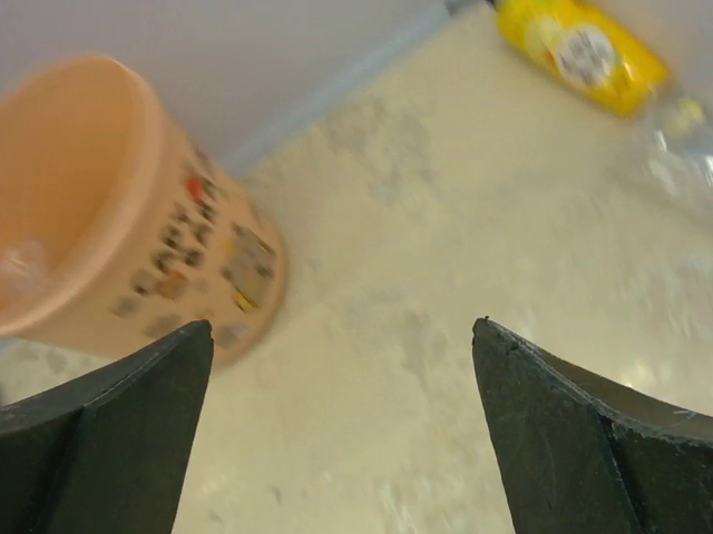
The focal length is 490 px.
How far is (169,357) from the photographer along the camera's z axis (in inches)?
4.42

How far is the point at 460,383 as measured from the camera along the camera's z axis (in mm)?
428

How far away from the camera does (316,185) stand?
1.862 ft

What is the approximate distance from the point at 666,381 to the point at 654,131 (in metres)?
0.226

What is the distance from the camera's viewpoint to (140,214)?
1.042ft

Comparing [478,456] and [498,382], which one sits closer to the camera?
[498,382]

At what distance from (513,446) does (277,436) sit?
0.392 metres

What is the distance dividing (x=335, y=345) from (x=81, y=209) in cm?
29.6

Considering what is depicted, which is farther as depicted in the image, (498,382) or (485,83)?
(485,83)

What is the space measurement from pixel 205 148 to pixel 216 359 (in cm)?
27.2

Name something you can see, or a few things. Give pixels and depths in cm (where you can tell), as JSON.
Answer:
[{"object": "yellow bottle", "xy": [580, 51], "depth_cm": 45.0}, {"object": "bin", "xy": [96, 223]}]

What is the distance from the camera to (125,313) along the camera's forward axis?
351 millimetres

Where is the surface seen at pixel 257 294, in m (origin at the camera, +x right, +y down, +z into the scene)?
(-0.096, 0.027, 0.466)

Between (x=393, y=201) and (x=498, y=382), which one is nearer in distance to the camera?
(x=498, y=382)

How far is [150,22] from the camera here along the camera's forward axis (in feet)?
1.514

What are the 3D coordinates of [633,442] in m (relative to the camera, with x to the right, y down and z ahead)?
(0.039, 0.025, 0.069)

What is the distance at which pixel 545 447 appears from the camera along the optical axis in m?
0.098

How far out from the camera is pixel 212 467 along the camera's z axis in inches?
18.92
